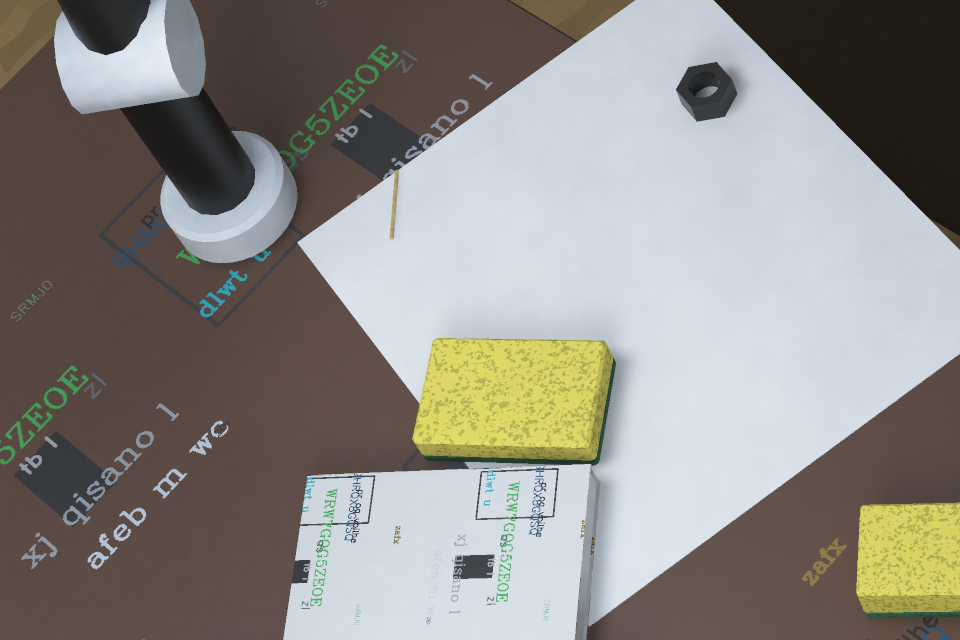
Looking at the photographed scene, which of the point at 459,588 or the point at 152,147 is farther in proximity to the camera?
the point at 152,147

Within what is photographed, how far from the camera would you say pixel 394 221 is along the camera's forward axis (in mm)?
1714

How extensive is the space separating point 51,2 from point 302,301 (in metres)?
1.30

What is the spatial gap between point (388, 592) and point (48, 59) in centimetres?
54.2

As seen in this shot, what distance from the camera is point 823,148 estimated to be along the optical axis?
1.65 meters

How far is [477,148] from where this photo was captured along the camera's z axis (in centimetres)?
172.7

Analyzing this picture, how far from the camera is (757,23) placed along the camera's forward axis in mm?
2378

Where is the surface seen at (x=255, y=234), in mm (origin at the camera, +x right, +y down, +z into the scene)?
(-147, -56, 1716)

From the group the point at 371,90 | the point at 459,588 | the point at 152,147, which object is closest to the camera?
the point at 459,588

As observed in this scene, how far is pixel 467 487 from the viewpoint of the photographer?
1.57 metres

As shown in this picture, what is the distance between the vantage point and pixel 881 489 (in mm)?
1520

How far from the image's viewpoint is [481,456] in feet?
5.24

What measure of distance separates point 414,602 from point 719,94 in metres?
0.39

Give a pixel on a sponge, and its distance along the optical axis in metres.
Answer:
[515,401], 1.589 metres

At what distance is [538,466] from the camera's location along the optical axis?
1566mm

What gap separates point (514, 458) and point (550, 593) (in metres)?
0.11

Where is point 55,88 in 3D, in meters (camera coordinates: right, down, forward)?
(-0.302, -0.165, 1.862)

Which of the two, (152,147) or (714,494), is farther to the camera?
(152,147)
